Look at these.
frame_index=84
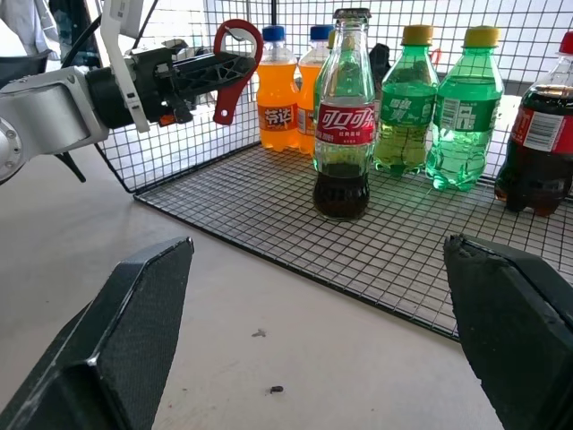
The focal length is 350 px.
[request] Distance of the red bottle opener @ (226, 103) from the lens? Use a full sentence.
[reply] The red bottle opener @ (226, 103) lies at roughly 32.3 cm from the camera.
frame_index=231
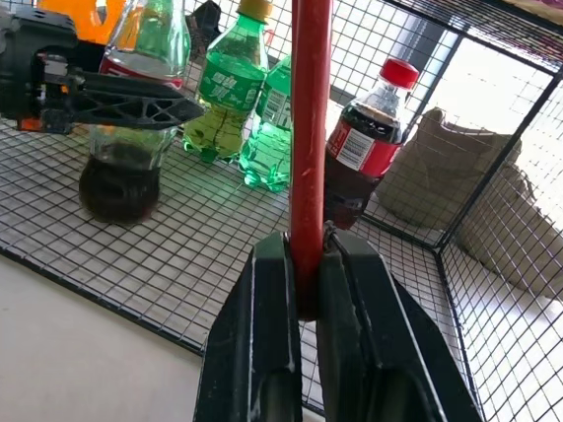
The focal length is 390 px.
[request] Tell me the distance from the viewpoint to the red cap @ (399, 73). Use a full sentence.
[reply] From where the picture was taken, the red cap @ (399, 73) is about 31.3 cm away.
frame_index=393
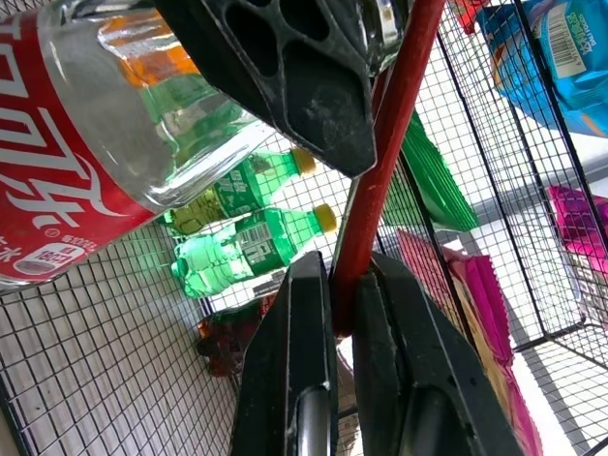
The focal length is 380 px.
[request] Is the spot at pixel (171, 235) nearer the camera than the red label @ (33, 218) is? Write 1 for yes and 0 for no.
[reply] 0
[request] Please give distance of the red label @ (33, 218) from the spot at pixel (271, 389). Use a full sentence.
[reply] The real-world distance between the red label @ (33, 218) and the spot at pixel (271, 389) is approximately 8.1 cm.
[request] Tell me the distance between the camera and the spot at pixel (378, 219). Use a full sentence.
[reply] Seen from the camera, the spot at pixel (378, 219) lies at a depth of 7.8 cm.
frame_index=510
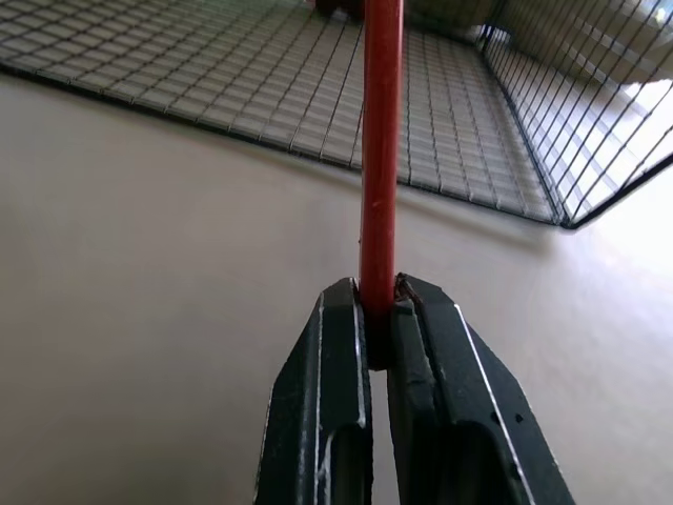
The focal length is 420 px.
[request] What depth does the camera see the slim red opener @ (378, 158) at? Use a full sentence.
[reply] Relative to the camera, the slim red opener @ (378, 158) sits at a depth of 7.8 cm.
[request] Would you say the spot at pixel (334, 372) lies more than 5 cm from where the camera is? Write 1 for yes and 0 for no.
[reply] 1
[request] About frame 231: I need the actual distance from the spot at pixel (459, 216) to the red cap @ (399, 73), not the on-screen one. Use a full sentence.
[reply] The direct distance between the spot at pixel (459, 216) and the red cap @ (399, 73) works out to 18.4 cm.
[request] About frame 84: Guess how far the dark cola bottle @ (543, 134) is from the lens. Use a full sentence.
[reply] The dark cola bottle @ (543, 134) appears at a camera distance of 30.3 cm.
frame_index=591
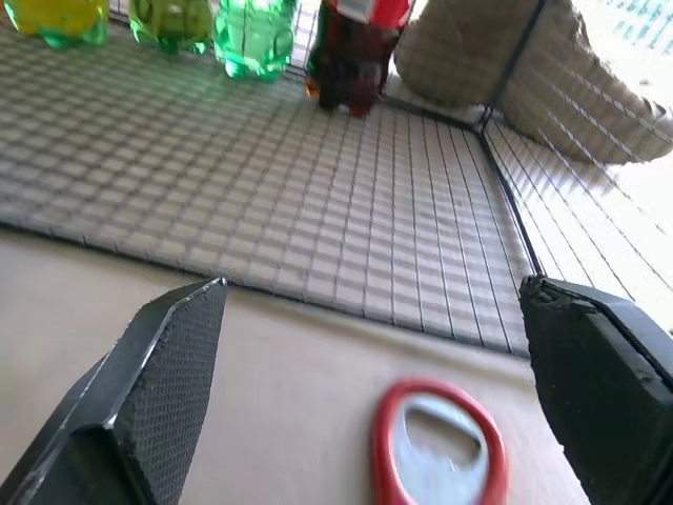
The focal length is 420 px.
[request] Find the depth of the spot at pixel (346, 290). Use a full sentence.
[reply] As far as I can tell, the spot at pixel (346, 290) is 17.8 cm from the camera.
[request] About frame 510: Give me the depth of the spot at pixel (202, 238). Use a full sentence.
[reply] The spot at pixel (202, 238) is at a depth of 13.2 cm.
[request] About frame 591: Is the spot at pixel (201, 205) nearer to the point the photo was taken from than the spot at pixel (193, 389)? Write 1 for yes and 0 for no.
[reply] 0
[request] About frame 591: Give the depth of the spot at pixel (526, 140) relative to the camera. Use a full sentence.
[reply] The camera is separated from the spot at pixel (526, 140) by 38.5 cm.
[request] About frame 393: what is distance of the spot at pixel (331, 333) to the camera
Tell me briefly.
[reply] The spot at pixel (331, 333) sits 6.8 cm from the camera.
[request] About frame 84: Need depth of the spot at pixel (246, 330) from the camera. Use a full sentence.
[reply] Looking through the camera, the spot at pixel (246, 330) is about 23.1 cm away.
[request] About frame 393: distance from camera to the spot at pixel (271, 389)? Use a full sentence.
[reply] The camera sees the spot at pixel (271, 389) at a depth of 6.1 cm.
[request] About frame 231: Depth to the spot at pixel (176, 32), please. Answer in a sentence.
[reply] The distance between the camera and the spot at pixel (176, 32) comes out to 25.9 cm.
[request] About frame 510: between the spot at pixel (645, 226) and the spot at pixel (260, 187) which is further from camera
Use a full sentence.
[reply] Comparing the spot at pixel (260, 187) and the spot at pixel (645, 226), the more distant object is the spot at pixel (645, 226).
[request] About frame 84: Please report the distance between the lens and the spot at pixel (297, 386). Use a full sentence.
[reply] As far as I can tell, the spot at pixel (297, 386) is 19.6 cm from the camera.
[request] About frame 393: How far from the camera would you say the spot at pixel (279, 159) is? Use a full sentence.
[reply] From the lens, the spot at pixel (279, 159) is about 37.0 cm away.
